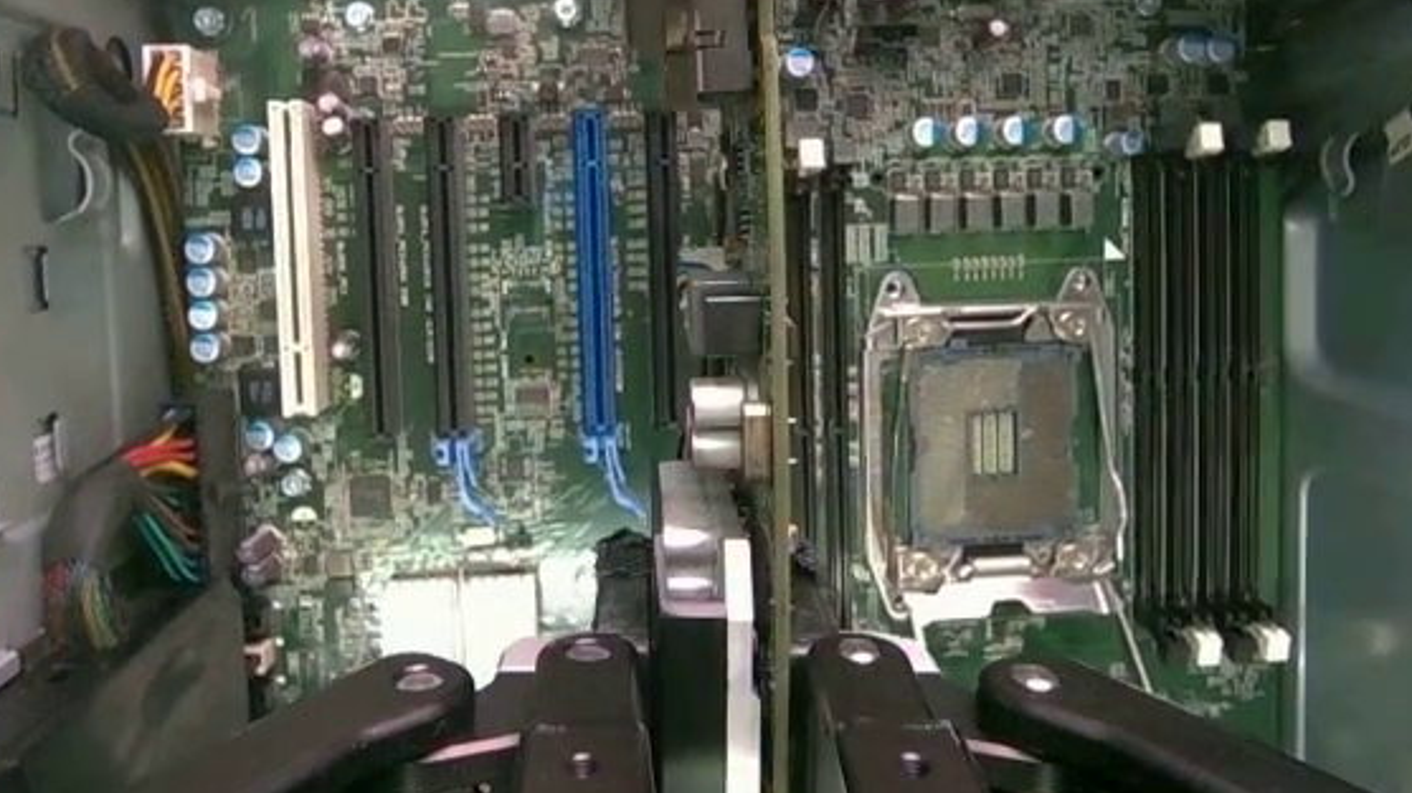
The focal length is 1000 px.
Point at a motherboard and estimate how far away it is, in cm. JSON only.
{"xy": [472, 252], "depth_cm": 28.4}
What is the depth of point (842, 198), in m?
0.28
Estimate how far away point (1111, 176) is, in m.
0.29
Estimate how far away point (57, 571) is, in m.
0.22
